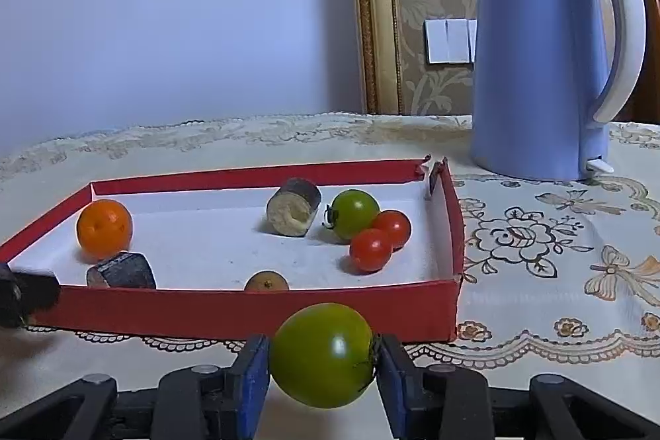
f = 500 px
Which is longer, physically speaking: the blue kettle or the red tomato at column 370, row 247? The blue kettle
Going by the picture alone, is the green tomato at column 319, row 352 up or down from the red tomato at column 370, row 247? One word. Down
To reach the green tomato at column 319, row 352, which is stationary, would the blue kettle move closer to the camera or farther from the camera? Closer
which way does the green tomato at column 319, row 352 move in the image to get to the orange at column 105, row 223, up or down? Up
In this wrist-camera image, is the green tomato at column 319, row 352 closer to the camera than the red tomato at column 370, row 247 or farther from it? Closer
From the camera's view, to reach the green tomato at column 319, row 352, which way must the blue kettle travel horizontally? Left
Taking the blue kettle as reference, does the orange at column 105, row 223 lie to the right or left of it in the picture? Left
